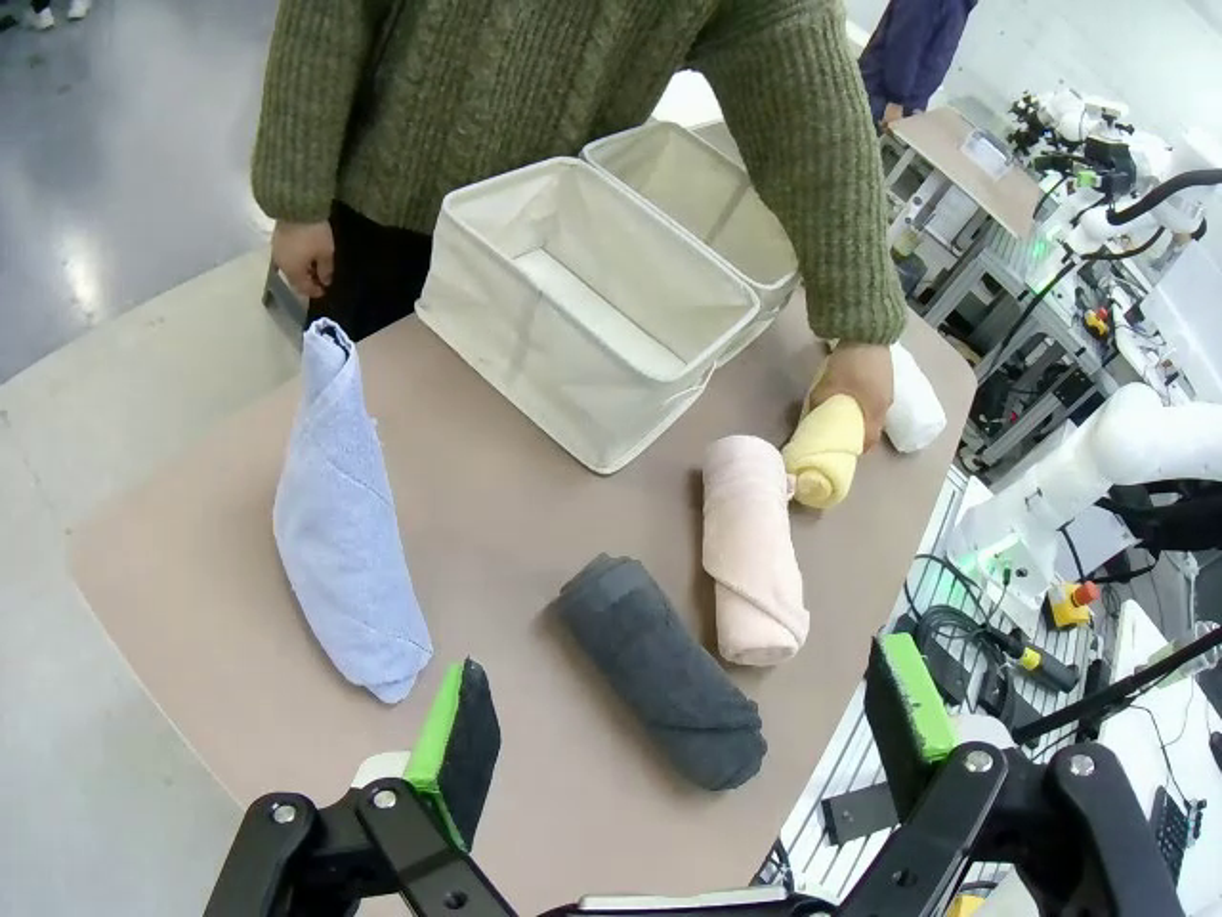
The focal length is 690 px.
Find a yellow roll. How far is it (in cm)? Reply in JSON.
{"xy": [821, 453], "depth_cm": 69.2}
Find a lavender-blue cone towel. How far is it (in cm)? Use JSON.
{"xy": [333, 516], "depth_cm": 42.9}
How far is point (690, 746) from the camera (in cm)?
48.8
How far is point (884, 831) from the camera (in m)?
0.711
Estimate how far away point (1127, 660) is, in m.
0.956
